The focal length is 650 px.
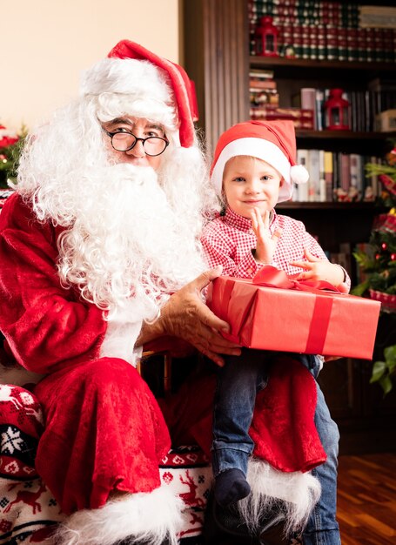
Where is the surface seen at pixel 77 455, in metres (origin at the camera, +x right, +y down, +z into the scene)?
(-0.24, 0.36, 1.28)

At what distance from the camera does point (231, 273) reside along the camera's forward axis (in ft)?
5.84

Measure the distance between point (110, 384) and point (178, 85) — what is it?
3.04ft

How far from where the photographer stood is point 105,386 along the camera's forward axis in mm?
1311

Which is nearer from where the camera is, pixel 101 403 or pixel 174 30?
pixel 101 403

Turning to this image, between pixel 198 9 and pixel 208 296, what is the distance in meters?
2.29

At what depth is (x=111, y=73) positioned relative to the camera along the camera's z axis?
1.81 m

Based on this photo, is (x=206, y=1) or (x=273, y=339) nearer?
(x=273, y=339)

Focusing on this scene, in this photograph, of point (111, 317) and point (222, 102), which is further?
point (222, 102)

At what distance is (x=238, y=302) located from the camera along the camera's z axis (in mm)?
1390

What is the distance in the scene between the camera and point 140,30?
354cm

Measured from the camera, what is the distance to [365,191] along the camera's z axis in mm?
3660

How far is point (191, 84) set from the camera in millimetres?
1986

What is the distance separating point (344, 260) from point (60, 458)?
2544 millimetres

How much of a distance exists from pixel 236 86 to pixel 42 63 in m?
1.05

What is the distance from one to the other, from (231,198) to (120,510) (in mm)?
948

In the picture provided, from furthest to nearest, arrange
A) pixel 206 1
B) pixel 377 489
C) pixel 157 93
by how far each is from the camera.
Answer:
pixel 206 1 > pixel 377 489 > pixel 157 93

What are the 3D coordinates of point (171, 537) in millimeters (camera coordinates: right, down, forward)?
(-52, 529, 1299)

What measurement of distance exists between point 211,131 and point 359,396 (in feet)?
5.23

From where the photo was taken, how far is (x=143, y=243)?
1.69 metres

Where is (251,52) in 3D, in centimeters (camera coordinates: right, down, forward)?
(29, -121, 358)

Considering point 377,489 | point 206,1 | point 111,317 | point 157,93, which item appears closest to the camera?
point 111,317

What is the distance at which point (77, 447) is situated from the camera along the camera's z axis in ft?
4.22
